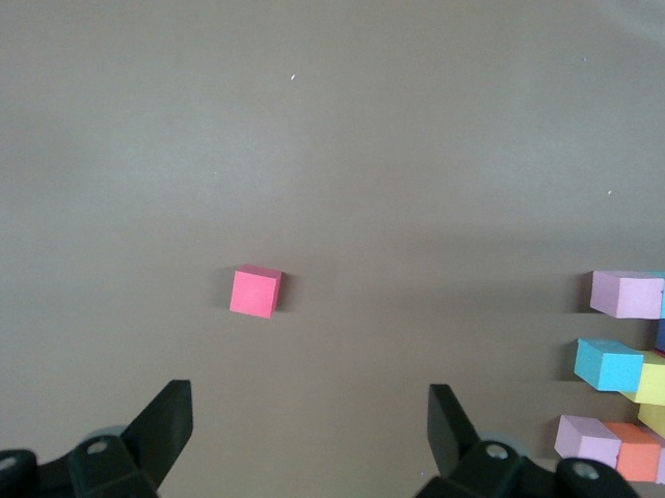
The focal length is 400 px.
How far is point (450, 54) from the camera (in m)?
0.579
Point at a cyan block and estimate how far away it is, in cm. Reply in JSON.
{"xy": [606, 363], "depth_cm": 57.8}
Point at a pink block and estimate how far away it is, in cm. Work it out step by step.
Position in the image: (255, 291)
Endpoints: (233, 286), (278, 295)
Apparent size = sqrt((278 - 233)^2 + (295 - 286)^2) = 46 px
Real size: about 6.5 cm
Depth = focal length * real size / apparent size = 400 * 6.5 / 46 = 56.5 cm
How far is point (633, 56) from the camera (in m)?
0.578
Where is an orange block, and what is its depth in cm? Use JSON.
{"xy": [640, 450], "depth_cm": 60.5}
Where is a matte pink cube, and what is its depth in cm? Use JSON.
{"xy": [583, 436], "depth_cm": 60.3}
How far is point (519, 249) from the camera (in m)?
0.618
